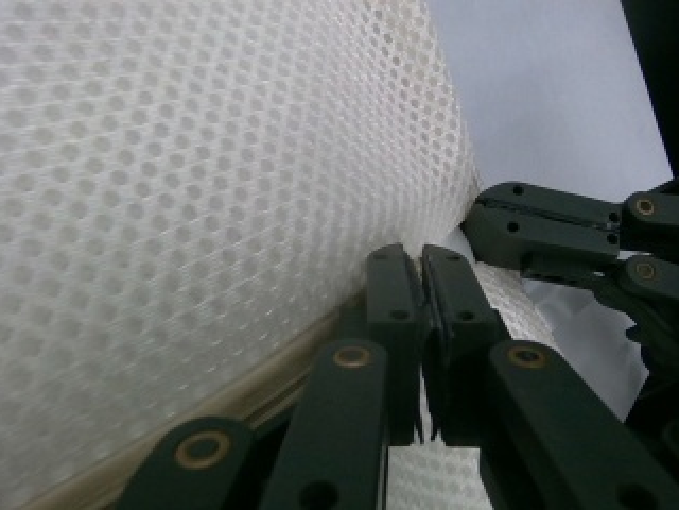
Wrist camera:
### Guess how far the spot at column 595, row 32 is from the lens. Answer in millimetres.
around 248 mm

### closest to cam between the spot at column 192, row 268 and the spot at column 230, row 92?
the spot at column 192, row 268

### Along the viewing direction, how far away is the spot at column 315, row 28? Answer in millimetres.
around 122 mm

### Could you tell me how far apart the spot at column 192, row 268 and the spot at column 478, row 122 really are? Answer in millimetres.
around 141 mm

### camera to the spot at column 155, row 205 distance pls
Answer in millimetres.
around 78 mm

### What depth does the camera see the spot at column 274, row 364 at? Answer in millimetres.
around 91 mm

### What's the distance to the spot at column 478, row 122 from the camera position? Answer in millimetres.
around 181 mm

